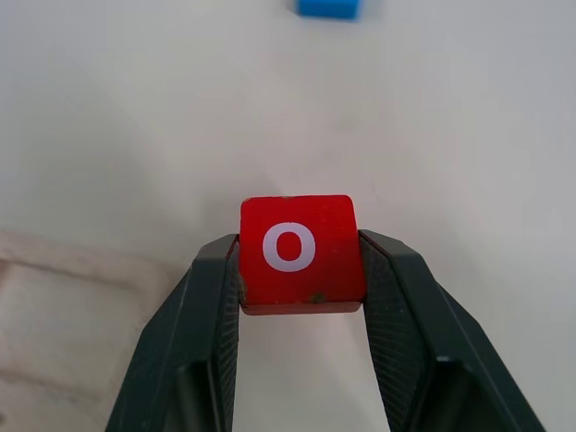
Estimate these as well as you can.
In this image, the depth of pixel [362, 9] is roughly 17 cm.
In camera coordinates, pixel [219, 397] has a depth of 6 cm.
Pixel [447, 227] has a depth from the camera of 13 cm.
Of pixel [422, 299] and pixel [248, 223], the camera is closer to pixel [422, 299].
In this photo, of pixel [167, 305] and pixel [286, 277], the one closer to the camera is pixel [167, 305].
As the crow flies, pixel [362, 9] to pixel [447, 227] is 11 cm.
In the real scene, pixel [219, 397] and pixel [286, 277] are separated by 4 cm, point to point.
